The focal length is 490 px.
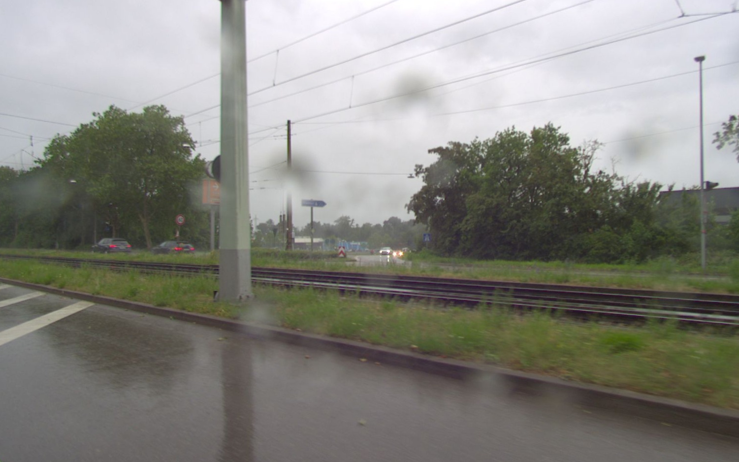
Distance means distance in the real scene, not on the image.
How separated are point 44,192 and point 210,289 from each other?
2682 inches

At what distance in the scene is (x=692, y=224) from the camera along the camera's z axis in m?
34.9

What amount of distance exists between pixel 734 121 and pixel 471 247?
2233 cm

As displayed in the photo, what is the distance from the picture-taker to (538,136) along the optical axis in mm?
43442

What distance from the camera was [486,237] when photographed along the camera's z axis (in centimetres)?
4368

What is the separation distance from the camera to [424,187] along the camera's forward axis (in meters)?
48.7

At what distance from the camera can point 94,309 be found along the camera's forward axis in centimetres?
1076

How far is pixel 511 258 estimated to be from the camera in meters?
40.7

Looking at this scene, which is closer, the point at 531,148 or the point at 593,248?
the point at 593,248

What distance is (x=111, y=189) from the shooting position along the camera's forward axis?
2378 inches

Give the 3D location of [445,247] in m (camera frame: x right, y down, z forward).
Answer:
(7.50, 1.62, 48.11)

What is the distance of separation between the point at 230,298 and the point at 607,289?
29.6ft

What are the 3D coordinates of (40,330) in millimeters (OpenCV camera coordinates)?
(-5597, 1638, 8459)

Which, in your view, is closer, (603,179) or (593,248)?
(593,248)

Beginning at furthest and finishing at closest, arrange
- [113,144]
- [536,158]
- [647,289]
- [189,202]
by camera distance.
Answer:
[189,202] → [113,144] → [536,158] → [647,289]

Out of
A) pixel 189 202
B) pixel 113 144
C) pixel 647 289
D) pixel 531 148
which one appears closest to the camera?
pixel 647 289

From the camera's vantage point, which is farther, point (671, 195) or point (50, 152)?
point (50, 152)

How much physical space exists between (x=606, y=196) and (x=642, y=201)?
4.04m

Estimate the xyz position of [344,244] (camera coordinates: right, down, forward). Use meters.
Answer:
(-1.82, 0.95, 37.14)

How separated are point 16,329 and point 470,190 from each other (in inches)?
1773

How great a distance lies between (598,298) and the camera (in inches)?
449

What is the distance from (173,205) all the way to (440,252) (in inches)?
1611

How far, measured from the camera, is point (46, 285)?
14312 millimetres
